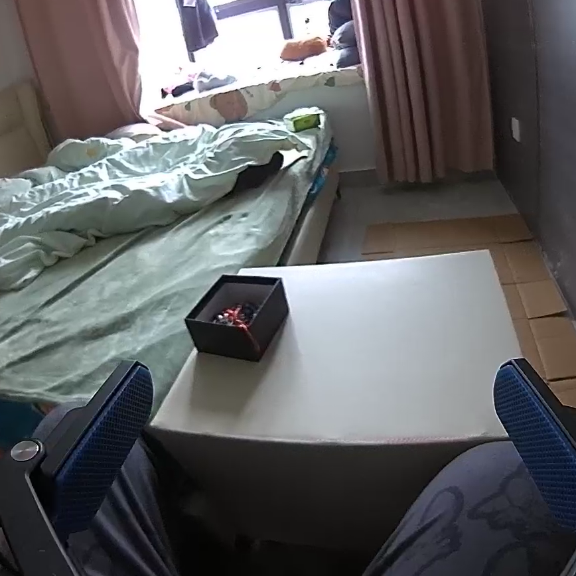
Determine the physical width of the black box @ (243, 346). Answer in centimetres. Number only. 13
